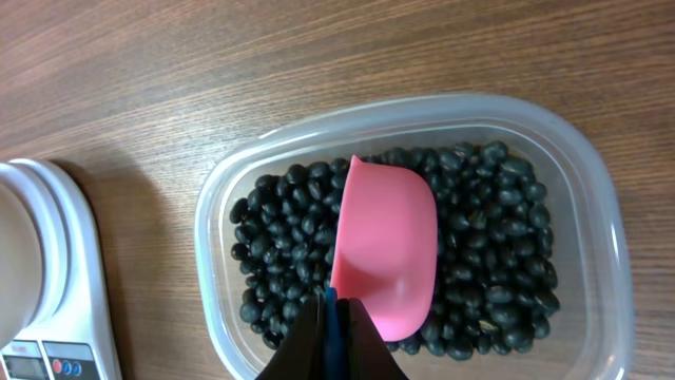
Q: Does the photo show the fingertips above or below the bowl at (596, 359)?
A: Above.
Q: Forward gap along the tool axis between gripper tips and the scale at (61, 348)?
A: 13.4 centimeters.
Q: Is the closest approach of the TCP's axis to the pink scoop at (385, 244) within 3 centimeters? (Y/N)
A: Y.
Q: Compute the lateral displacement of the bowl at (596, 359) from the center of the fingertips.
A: Right 8.1 centimeters.
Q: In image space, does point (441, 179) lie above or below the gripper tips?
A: Above.
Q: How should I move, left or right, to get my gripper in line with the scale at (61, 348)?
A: Left.
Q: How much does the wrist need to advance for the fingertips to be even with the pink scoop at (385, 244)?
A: 3.1 centimeters.
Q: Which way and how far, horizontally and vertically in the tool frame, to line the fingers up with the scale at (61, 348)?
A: Left 23.4 centimeters, down 17.3 centimeters.
